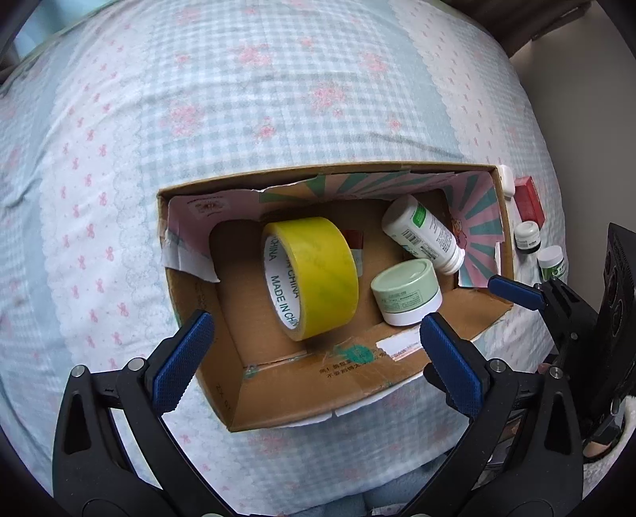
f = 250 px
Guess how far pixel (497, 367) is from the lens. (Unit: cm) Digits only. Answer: 6.1
Guess how far pixel (218, 155) is from the lens. (Unit: cm) Digits only. Answer: 22.3
Guess how far pixel (219, 92) is from the lens. (Unit: cm) Digits only. Answer: 22.2
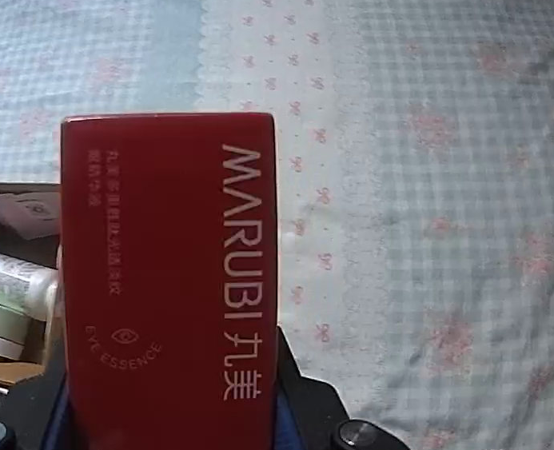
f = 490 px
Guess how far pixel (296, 428) is from the lens. (Unit: cm) Digits only. Answer: 8.7
Guess how far pixel (482, 193) is from the lens. (Unit: cm) Digits only. Answer: 42.3
Guess how far pixel (173, 6) is from the lens. (Unit: cm) Digits only. Answer: 54.7
